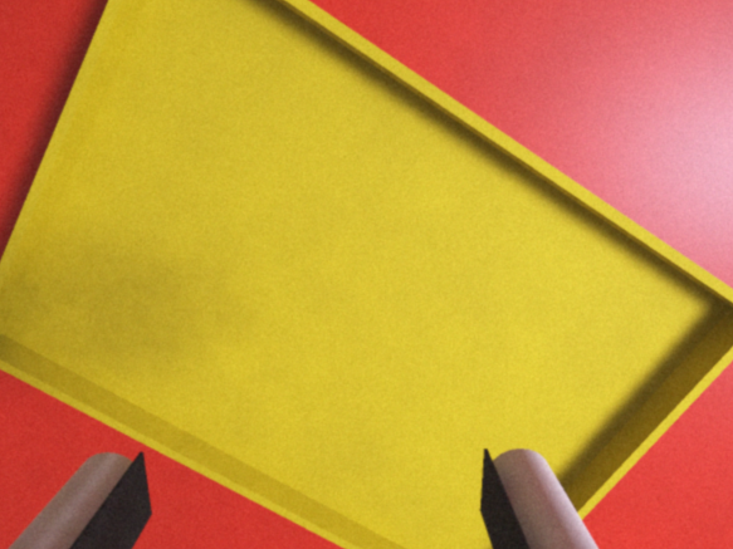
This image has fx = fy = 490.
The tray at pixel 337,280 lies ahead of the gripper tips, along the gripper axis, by 11.0 cm.
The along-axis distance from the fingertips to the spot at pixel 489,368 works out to 10.9 cm.
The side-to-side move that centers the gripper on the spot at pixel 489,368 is 6.6 cm right.
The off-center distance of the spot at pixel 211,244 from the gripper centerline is 5.2 cm left.
